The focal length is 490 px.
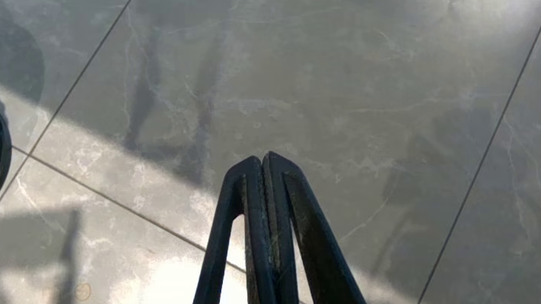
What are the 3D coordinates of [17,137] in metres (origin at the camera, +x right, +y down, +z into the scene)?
(-0.392, -0.022, 0.726)

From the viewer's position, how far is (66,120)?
736 mm

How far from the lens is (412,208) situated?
2.280 ft

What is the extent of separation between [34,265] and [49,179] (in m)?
0.130

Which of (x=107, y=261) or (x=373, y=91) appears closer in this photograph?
(x=107, y=261)

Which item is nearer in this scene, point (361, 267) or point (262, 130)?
point (361, 267)

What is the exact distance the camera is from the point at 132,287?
0.656m

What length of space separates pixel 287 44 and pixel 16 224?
49.4 centimetres

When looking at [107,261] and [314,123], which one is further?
[314,123]

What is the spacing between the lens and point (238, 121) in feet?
2.420

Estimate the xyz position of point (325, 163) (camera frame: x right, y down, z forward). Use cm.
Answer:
(7.8, 1.9, 71.7)

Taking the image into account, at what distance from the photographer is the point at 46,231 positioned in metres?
0.681

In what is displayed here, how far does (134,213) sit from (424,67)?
1.591 feet

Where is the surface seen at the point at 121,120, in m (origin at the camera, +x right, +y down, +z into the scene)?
(-0.229, -0.048, 0.737)

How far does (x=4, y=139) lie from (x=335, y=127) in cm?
50.3

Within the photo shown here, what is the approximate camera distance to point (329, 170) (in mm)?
713

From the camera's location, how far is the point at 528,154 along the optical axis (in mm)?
723

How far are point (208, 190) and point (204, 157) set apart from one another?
5.3 cm

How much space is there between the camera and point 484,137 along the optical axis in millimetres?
730

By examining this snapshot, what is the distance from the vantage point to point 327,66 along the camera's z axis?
0.767 meters

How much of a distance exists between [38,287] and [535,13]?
0.847 m
